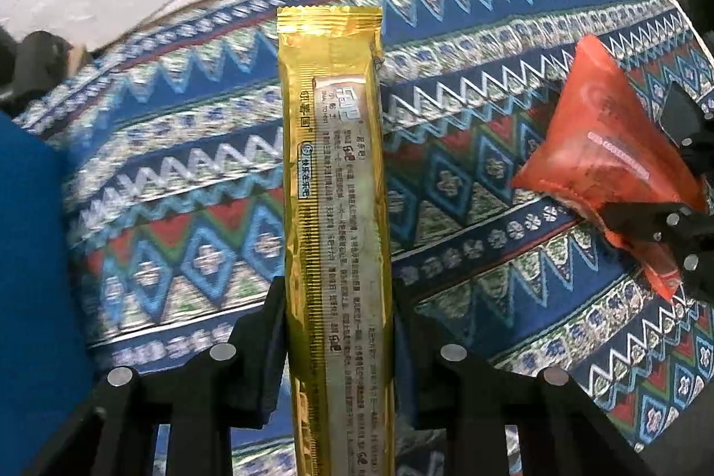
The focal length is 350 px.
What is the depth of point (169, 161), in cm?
20.9
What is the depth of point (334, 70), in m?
0.12
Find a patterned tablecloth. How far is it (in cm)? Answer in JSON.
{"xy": [479, 86], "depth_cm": 23.0}
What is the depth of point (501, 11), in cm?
25.0
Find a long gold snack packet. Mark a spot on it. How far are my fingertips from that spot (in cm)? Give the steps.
Where the fingertips would meet: at (334, 287), depth ≈ 13.1 cm
Long gold snack packet: at (334, 211), depth ≈ 11.0 cm
Ahead = object depth - fingertip depth = 11.0 - 13.1 = -2.1 cm
Right of the fingertips ≈ 0.0 cm
Down from the fingertips ≈ -3.0 cm
Total distance = √(ahead² + right² + down²) = √((-2.1)² + 0.0² + (-3.0)²) = 3.7 cm
